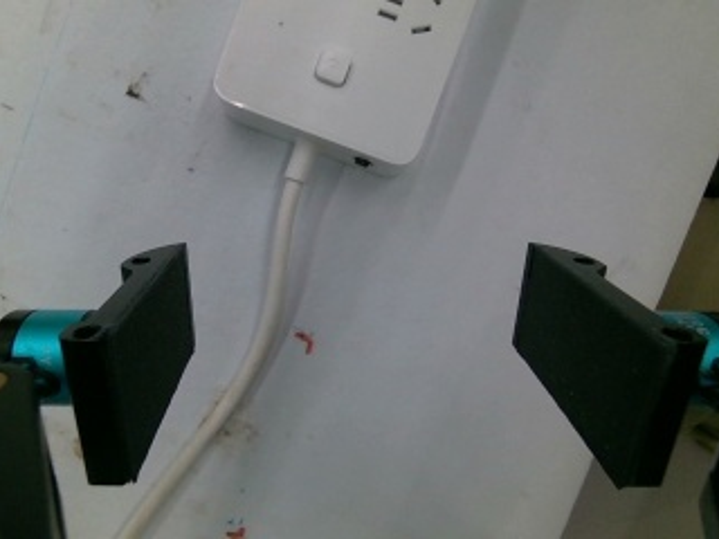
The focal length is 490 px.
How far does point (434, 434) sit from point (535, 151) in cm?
13.7

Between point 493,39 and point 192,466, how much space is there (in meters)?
0.238

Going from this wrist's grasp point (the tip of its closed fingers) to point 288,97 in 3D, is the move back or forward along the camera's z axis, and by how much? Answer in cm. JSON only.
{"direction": "forward", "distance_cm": 7.6}

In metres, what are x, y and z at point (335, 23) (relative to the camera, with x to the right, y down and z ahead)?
(-0.009, -0.096, 0.189)

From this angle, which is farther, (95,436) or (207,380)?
(207,380)

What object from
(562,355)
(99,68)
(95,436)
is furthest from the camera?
(99,68)

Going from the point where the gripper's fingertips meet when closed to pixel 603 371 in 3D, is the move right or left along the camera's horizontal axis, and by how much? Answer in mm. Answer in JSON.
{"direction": "right", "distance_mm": 42}

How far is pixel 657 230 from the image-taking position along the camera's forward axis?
0.773ft

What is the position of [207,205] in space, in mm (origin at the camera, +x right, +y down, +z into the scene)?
(-69, -29, 215)

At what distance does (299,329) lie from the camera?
22.2 cm

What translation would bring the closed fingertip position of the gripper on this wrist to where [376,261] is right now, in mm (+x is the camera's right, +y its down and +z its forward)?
(8, -6, 112)

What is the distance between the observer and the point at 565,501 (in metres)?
0.237

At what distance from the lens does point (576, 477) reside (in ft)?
0.779

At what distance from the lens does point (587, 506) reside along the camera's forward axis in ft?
0.798

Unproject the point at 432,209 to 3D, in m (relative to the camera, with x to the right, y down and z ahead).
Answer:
(0.032, -0.027, 0.225)

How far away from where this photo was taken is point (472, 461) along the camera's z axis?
232 millimetres

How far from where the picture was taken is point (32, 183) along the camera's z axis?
20.7 cm

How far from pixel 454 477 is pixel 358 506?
4.7 cm

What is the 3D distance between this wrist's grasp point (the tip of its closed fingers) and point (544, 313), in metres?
0.041

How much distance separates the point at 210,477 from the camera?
0.221 m

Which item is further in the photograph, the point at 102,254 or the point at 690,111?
the point at 690,111

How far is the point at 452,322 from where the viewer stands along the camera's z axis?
0.749 ft

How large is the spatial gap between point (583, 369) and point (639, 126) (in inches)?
7.23

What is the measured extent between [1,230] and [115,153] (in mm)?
63

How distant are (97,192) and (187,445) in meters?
0.123

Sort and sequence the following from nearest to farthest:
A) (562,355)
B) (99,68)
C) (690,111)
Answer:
(562,355), (99,68), (690,111)
